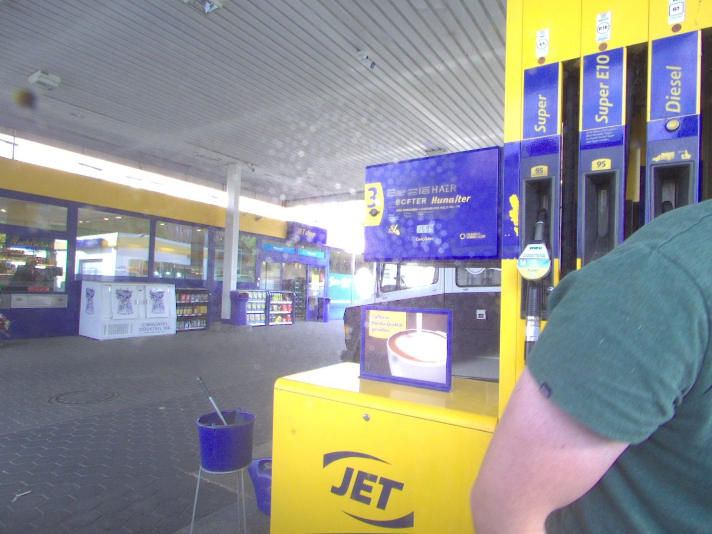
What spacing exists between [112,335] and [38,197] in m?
3.15

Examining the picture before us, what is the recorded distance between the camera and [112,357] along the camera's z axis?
781 cm

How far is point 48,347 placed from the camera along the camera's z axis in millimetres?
8204

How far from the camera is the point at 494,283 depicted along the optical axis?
3.93ft

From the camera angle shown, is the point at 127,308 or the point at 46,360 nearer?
the point at 46,360

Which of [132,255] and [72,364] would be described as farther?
[132,255]

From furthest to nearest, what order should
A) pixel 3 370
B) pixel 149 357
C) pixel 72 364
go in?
pixel 149 357 > pixel 72 364 > pixel 3 370

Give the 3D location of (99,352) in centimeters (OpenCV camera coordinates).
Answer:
(-476, 154, 813)

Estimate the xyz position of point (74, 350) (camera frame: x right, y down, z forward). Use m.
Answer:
(-5.20, 1.49, 8.10)

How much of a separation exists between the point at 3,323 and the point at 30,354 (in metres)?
0.92

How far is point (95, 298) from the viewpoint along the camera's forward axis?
953 cm

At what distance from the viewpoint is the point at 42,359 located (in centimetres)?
723

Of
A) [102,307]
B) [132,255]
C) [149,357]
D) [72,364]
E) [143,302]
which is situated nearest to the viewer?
[72,364]

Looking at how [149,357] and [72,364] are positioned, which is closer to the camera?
[72,364]

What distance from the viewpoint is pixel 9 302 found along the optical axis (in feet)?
28.8

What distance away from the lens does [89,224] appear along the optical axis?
1367cm

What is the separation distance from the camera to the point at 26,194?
9037mm

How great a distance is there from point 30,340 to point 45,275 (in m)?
3.21

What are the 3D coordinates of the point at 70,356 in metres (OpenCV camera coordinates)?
(-4.97, 1.50, 7.61)

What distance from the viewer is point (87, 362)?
727 cm

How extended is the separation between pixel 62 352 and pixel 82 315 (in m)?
2.19

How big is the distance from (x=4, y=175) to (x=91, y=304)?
2.93 meters

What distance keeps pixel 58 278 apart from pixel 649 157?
11.2 metres
